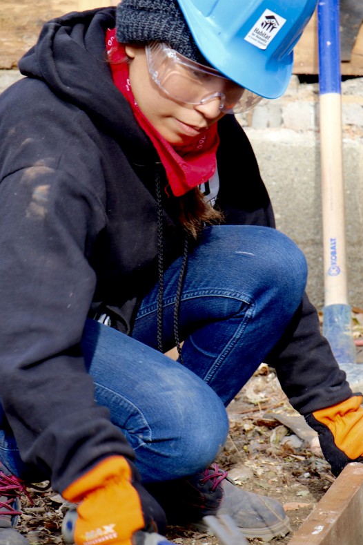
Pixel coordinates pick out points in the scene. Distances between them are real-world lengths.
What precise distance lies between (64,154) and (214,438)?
766mm

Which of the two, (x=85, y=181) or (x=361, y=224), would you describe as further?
(x=361, y=224)

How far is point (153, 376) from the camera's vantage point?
1985mm

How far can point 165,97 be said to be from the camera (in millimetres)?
1873

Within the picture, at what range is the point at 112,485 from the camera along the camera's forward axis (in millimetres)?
1540

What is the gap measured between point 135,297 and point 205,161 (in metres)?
0.47

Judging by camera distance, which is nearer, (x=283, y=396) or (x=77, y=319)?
(x=77, y=319)

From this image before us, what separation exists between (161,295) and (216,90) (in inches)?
25.7

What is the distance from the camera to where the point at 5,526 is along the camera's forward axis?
6.94ft

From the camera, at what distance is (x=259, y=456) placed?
293 centimetres

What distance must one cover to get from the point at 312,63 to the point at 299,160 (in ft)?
1.61

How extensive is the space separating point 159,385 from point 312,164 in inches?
101

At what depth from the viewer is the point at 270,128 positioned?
4305 mm

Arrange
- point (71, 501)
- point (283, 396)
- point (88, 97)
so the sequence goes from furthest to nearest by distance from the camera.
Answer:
point (283, 396), point (88, 97), point (71, 501)

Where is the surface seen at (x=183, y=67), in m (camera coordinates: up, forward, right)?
(0.45, 1.84, 0.01)

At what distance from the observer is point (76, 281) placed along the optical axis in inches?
64.6

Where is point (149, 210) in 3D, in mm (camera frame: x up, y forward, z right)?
(155, 2087, -80)

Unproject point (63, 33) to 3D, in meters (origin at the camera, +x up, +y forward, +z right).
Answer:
(0.56, 1.96, -0.28)

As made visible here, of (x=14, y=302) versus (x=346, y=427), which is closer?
(x=14, y=302)

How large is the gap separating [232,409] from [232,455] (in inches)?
18.4

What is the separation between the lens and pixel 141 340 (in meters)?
2.42

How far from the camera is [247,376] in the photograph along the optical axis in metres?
2.38

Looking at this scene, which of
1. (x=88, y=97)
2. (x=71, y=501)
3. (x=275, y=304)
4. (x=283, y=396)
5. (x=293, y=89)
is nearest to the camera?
(x=71, y=501)
